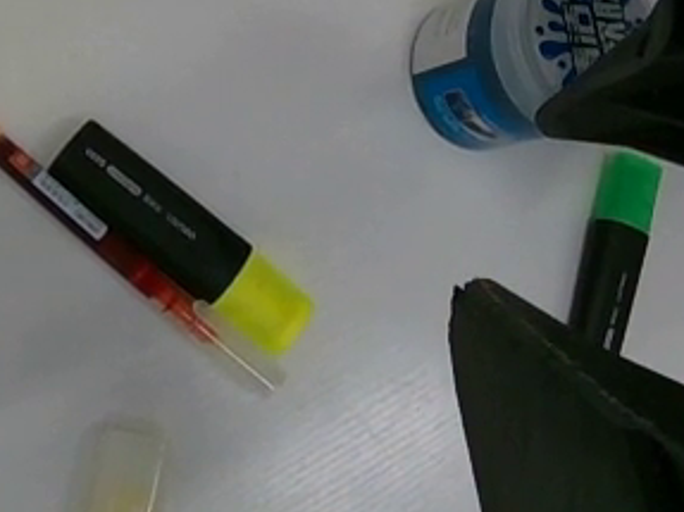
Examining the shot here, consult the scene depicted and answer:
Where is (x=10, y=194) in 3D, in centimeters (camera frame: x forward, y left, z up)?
(30.0, 11.0, 2.0)

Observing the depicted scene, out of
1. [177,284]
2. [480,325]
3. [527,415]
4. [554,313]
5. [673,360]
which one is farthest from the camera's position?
[673,360]

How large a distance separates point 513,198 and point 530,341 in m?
0.299

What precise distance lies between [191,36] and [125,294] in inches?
3.81

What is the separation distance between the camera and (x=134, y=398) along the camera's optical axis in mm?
320

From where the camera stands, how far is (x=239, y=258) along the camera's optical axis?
1.068ft

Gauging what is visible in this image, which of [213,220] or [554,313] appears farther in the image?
[554,313]

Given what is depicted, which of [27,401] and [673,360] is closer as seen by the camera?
[27,401]

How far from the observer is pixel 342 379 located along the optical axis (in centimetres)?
36.2

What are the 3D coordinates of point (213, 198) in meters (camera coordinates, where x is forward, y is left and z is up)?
(0.338, 0.047, 0.021)

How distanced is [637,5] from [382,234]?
125mm

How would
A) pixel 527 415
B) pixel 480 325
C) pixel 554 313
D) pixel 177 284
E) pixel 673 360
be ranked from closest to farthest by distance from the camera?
pixel 527 415
pixel 480 325
pixel 177 284
pixel 554 313
pixel 673 360

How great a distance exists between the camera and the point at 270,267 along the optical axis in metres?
0.335

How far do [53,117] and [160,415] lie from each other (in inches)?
4.30

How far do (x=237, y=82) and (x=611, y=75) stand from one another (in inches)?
5.17

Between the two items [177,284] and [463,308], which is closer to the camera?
[463,308]

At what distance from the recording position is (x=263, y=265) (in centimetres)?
33.2

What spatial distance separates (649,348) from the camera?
443mm

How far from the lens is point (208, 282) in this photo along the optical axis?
320mm

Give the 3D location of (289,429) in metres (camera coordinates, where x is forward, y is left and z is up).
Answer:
(0.350, 0.020, -0.064)

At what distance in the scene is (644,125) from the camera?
1.014 ft

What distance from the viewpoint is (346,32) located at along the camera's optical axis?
0.369m
